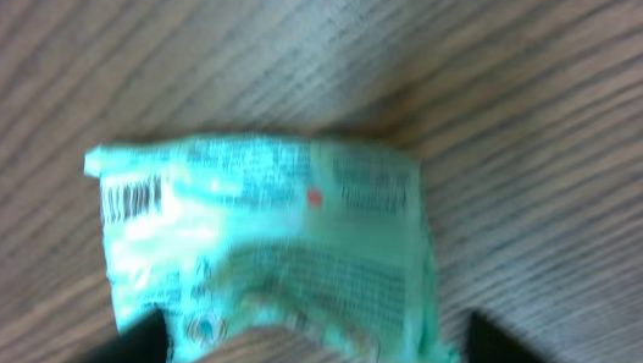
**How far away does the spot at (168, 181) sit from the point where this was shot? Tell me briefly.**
From where the picture was taken, the spot at (168, 181) is about 0.141 metres away.

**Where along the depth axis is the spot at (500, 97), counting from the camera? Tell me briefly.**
Seen from the camera, the spot at (500, 97) lies at a depth of 0.129 metres.

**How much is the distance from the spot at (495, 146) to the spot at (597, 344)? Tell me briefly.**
Measured in 3D, the distance from the spot at (495, 146) to the spot at (597, 344) is 0.090 metres.

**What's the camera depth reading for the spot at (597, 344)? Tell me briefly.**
From the lens, the spot at (597, 344) is about 0.149 metres away.

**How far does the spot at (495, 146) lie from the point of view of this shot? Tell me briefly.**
In camera coordinates, the spot at (495, 146) has a depth of 0.133 metres.

